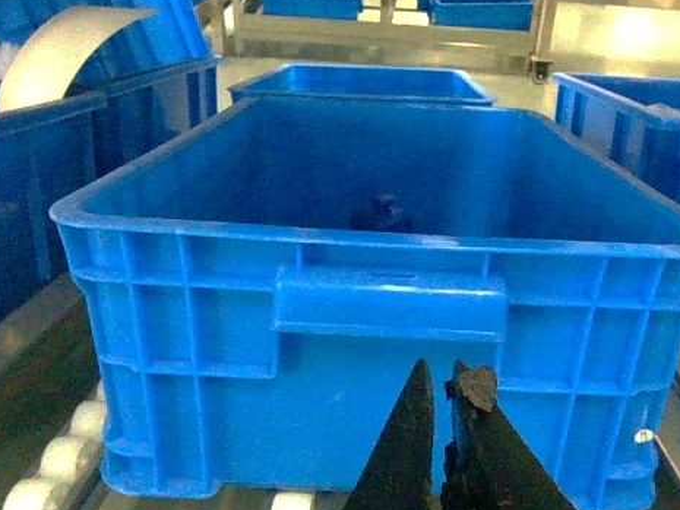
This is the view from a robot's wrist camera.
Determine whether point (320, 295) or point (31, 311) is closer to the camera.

point (320, 295)

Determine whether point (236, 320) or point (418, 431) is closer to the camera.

point (418, 431)

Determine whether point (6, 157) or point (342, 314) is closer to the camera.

point (342, 314)

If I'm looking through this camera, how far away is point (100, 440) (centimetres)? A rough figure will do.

around 40 cm

